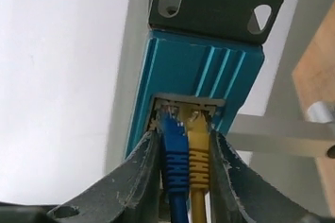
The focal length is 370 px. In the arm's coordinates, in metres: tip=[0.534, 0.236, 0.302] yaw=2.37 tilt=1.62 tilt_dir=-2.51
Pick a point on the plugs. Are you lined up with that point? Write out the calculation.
Plugs: at (196, 155)
Going straight down, the gripper lands at: (186, 137)
Error right in the picture ≈ 0.005 m
Error up in the picture ≈ -0.014 m
Picture right, in the arm's axes = (cos(yaw), sin(yaw)) = (cos(2.37), sin(2.37)) = (-0.717, 0.697)
Picture up, in the arm's axes = (-sin(yaw), cos(yaw)) = (-0.697, -0.717)
Move = error right · picture right + error up · picture up = 0.005 · (-0.717, 0.697) + (-0.014) · (-0.697, -0.717) = (0.006, 0.014) m
Goal = tip + move = (0.534, 0.236) + (0.006, 0.014) = (0.540, 0.250) m
Length of the move = √(0.006² + 0.014²) = 0.015 m
Lined up (within 0.02 m)? 0.015 < 0.02, so yes
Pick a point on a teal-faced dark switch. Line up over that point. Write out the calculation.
Teal-faced dark switch: at (201, 70)
Going straight down, the gripper lands at: (186, 137)
Error right in the picture ≈ 0.026 m
Error up in the picture ≈ 0.010 m
Picture right, in the arm's axes = (cos(yaw), sin(yaw)) = (cos(2.37), sin(2.37)) = (-0.717, 0.697)
Picture up, in the arm's axes = (-sin(yaw), cos(yaw)) = (-0.697, -0.717)
Move = error right · picture right + error up · picture up = 0.026 · (-0.717, 0.697) + 0.010 · (-0.697, -0.717) = (-0.026, 0.011) m
Goal = tip + move = (0.534, 0.236) + (-0.026, 0.011) = (0.508, 0.247) m
Length of the move = √((-0.026)² + 0.011²) = 0.028 m
Lined up before the move (within 0.02 m)? 0.028 ≥ 0.02, so no
